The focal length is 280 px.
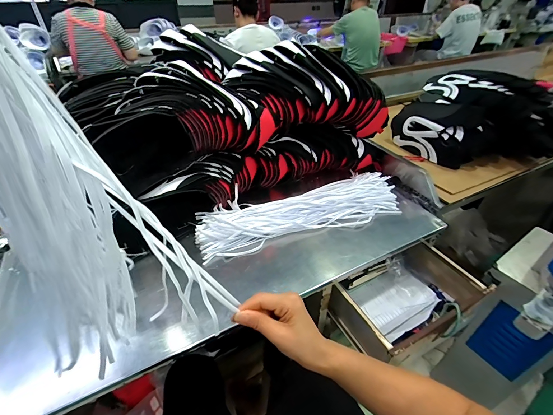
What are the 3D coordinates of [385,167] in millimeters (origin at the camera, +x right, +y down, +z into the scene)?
(347, -128, 902)

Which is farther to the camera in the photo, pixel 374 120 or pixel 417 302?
pixel 374 120

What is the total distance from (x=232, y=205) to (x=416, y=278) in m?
0.513

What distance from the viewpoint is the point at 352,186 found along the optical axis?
0.788 metres

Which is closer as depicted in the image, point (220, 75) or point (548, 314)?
point (548, 314)

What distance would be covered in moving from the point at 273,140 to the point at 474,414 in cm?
66.2

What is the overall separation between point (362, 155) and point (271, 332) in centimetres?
67.4

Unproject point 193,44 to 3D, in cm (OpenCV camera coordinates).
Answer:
(-22.7, -44.4, 76.9)

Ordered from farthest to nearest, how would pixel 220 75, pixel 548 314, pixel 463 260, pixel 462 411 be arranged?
pixel 463 260
pixel 220 75
pixel 548 314
pixel 462 411

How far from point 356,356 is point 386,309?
35.7cm

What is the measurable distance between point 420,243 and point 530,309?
9.84 inches

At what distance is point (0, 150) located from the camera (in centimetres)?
20.9

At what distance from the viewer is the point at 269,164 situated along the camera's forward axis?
30.72 inches

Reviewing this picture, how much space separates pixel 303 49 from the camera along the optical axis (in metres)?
0.754

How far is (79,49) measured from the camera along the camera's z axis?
6.069 feet

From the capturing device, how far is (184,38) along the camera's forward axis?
76.8cm

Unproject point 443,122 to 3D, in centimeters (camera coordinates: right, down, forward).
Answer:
(52.9, -26.9, 89.3)

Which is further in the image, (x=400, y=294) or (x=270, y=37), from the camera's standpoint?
(x=270, y=37)

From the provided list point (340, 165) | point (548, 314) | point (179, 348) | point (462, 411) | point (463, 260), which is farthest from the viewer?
point (463, 260)

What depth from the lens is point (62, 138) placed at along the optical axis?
218mm

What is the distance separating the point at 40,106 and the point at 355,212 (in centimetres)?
65.6

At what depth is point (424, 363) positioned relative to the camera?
46.34 inches

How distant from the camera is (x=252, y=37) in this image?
1.922 m
